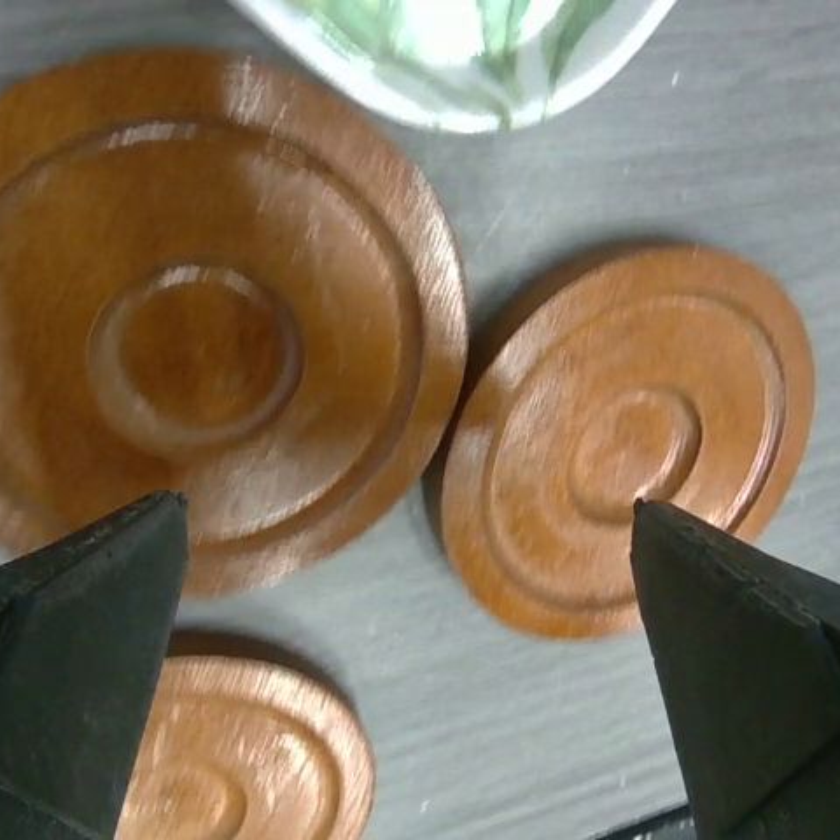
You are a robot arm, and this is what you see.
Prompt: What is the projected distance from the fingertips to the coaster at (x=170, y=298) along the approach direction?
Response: 0.027 metres

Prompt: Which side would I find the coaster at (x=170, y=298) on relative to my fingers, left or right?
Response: Left

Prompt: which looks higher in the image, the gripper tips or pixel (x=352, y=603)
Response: The gripper tips

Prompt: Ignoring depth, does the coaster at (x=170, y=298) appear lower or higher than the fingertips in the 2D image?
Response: Higher

